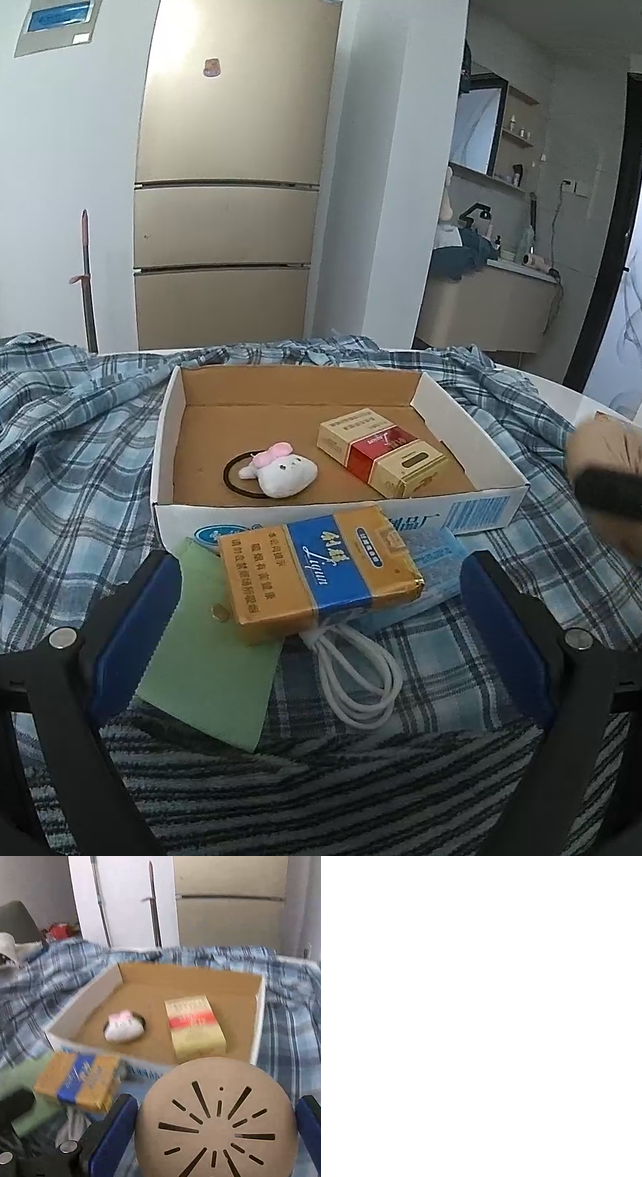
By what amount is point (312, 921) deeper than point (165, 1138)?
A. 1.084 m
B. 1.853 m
A. 1.084 m
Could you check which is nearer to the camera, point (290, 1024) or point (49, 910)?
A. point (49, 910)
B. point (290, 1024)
B. point (290, 1024)
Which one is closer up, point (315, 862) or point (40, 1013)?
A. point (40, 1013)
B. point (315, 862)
A. point (40, 1013)
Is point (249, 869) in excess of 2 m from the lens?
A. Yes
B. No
B. No
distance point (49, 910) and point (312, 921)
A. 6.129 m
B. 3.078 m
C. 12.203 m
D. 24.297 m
B. 3.078 m
